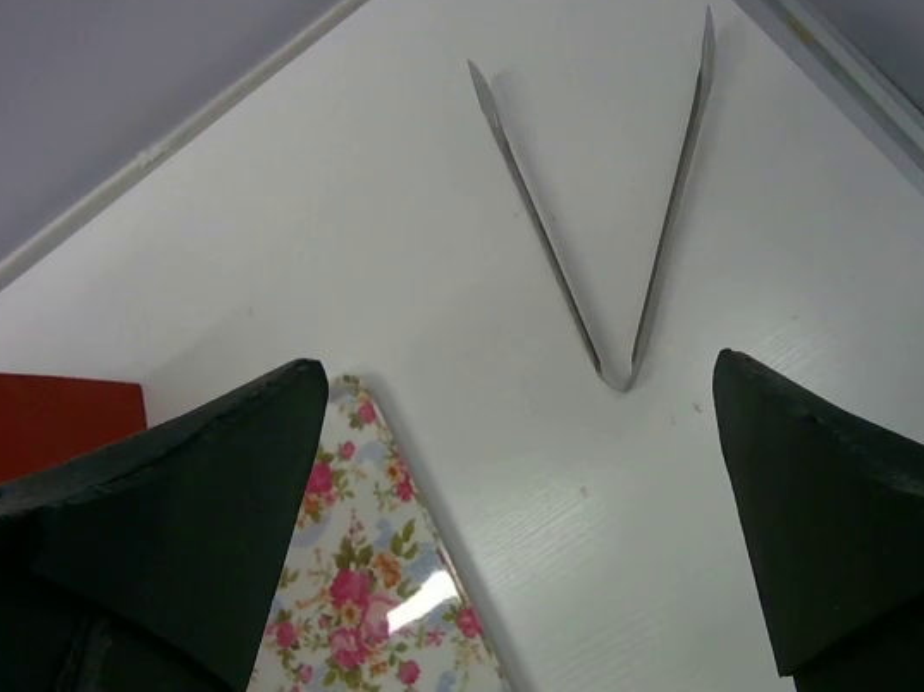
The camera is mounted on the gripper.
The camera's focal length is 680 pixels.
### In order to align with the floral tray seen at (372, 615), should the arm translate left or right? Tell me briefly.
Relative to my fingers, the floral tray seen at (372, 615) is on my left.

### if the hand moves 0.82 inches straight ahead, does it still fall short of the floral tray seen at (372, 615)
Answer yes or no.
yes

